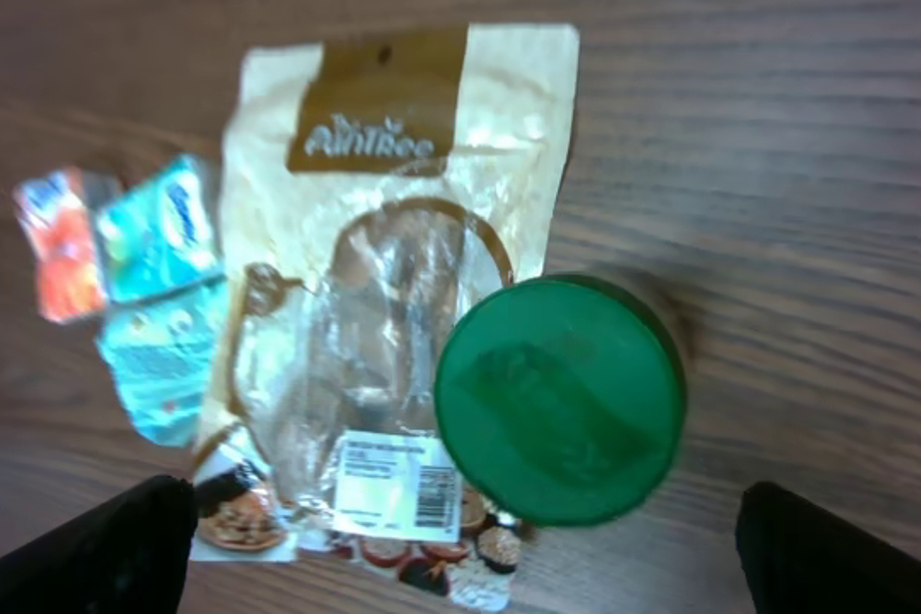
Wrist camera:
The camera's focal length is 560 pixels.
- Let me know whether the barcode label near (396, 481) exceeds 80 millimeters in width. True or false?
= false
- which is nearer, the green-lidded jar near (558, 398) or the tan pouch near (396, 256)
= green-lidded jar
